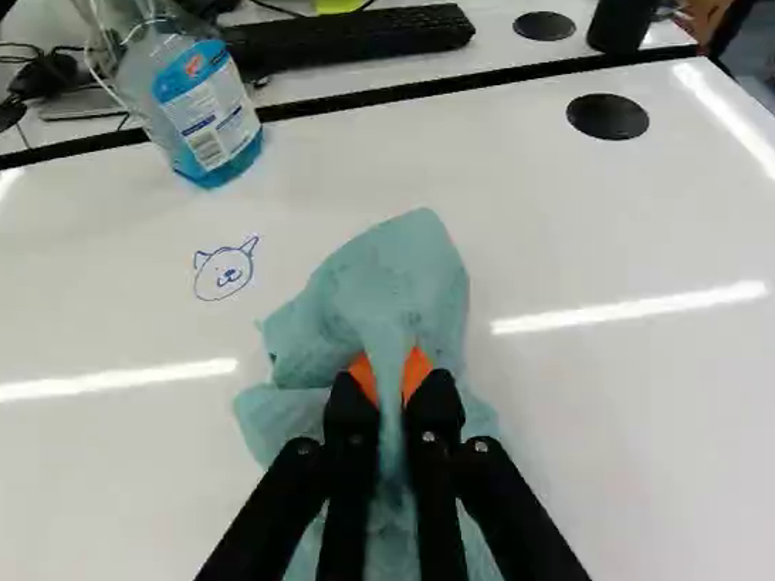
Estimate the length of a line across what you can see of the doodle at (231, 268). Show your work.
Actual size ≈ 5.5 cm
Opposite edges: (195, 279), (252, 263)
Size in pixels = √((252 - 195)² + (279 - 263)²) = 59 px
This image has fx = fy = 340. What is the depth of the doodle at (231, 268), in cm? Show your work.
Depth = focal length × actual size / size in pixels = 340 × 5.5 / 59 = 31.7 cm
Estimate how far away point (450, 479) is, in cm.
11.2
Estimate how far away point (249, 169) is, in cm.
39.0
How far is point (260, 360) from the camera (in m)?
0.273
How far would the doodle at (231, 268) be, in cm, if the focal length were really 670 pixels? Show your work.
Depth = focal length × actual size / size in pixels = 670 × 5.5 / 59 = 62.5 cm
